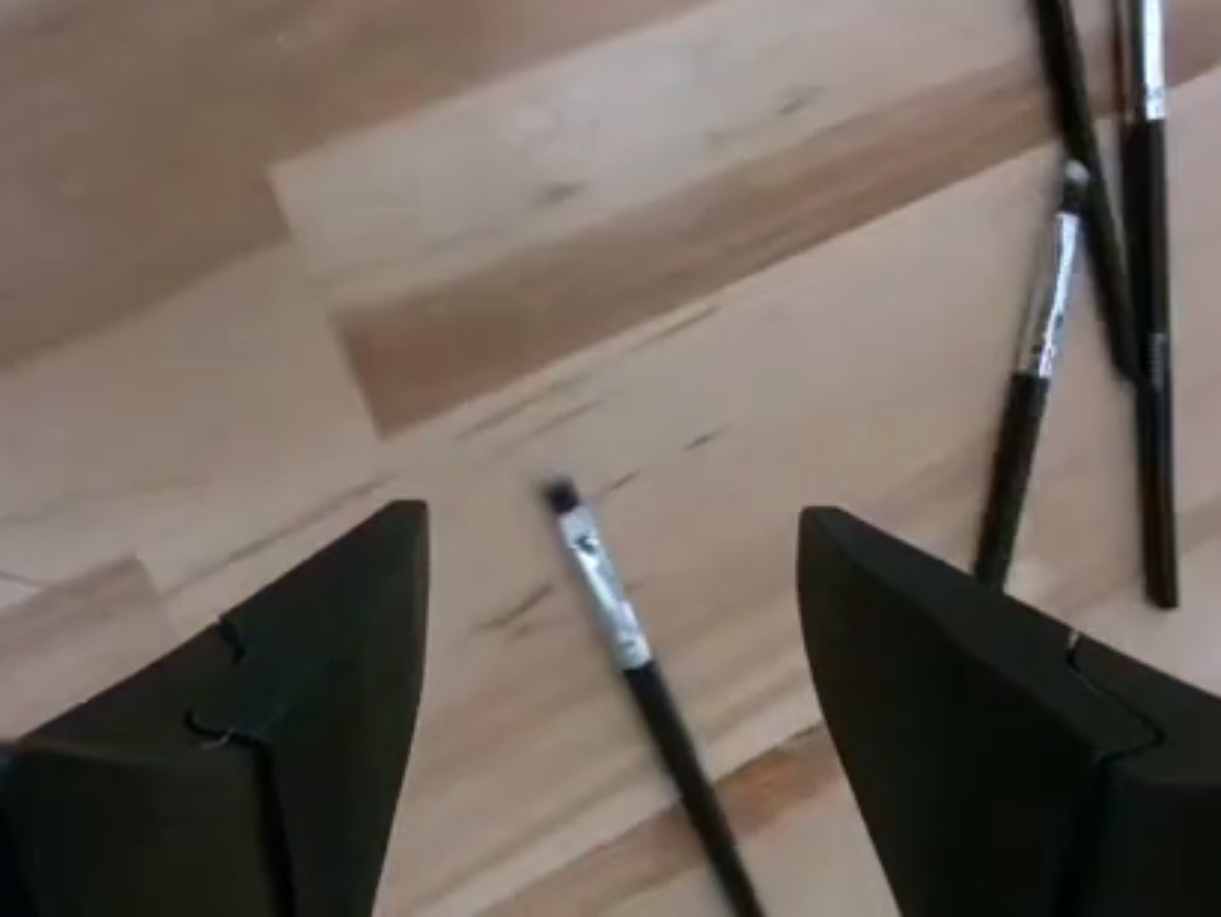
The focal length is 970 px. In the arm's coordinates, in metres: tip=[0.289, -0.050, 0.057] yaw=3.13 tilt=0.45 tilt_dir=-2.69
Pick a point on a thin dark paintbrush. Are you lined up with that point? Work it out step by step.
Thin dark paintbrush: at (579, 528)
Going straight down, the gripper lands at: (458, 463)
Gap right in the picture ≈ 0.020 m
Gap up in the picture ≈ -0.013 m
Picture right, in the arm's axes = (cos(yaw), sin(yaw)) = (cos(3.13), sin(3.13)) = (-1.000, 0.012)
Picture up, in the arm's axes = (-sin(yaw), cos(yaw)) = (-0.012, -1.000)
Move = gap right × picture right + gap up × picture up = 0.020 × (-1.000, 0.012) + (-0.013) × (-0.012, -1.000) = (-0.020, 0.013) m
New position = tip + move = (0.289, -0.050) + (-0.020, 0.013) = (0.269, -0.037) m
Length of the move = √((-0.020)² + 0.013²) = 0.024 m
Lined up (within 0.02 m)? 0.024 ≥ 0.02, so no
